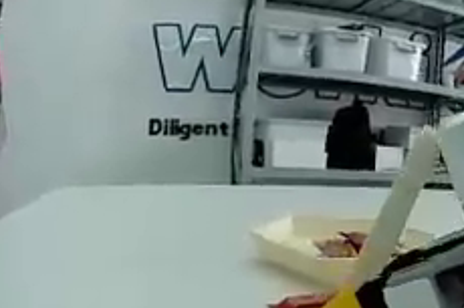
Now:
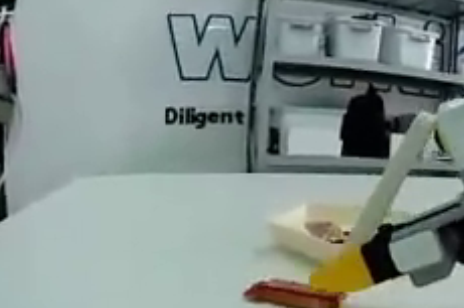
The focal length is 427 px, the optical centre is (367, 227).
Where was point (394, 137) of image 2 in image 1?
[380, 150]
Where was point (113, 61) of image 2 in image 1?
[98, 70]
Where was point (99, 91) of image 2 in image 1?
[84, 101]
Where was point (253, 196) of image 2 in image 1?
[239, 208]
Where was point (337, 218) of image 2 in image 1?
[326, 230]
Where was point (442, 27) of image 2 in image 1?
[429, 38]
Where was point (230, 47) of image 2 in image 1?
[216, 57]
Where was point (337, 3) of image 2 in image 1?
[323, 13]
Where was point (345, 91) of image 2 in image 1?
[331, 103]
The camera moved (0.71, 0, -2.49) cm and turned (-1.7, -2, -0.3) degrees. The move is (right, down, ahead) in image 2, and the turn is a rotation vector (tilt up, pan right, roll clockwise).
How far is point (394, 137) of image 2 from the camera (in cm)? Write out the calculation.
Same point in image 1: (380, 150)
Lens distortion: small
Corrected for the turn = (380, 150) rotated by (1.7, 2, 0.3) degrees = (396, 137)
Shift in x = 396 - 394 = 2 px, too small to triangulate
Depth by eye ~ 272.2 cm
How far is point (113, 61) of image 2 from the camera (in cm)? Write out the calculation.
Same point in image 1: (98, 70)
Lens distortion: too large to triangulate
Depth by eye ~ 215.0 cm
